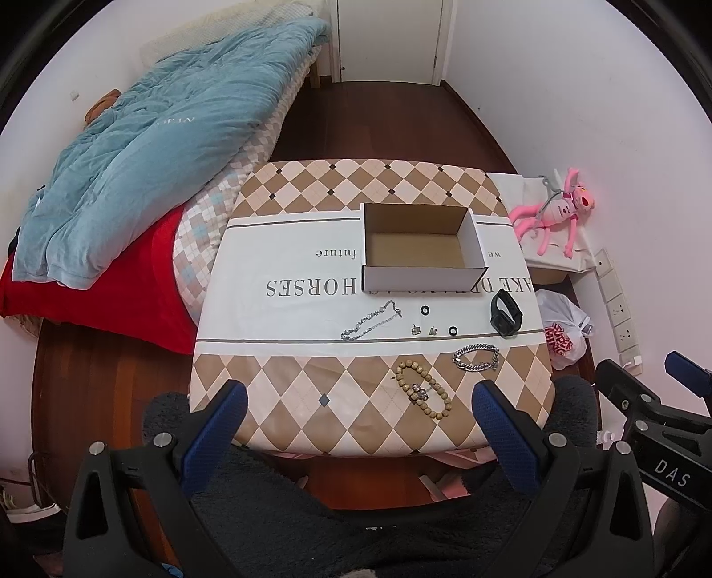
Which is at less depth: point (x=580, y=254) or point (x=248, y=182)? point (x=248, y=182)
Let me know the depth of the point at (x=276, y=266). 436 mm
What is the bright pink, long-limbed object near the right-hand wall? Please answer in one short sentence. It is a pink plush toy.
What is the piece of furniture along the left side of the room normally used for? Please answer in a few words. Sleeping or resting
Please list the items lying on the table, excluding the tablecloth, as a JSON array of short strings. ["open box", "silver chain", "small dark rings", "small metallic pieces", "black wristband", "silver-coloured bracelet", "beaded bracelet"]
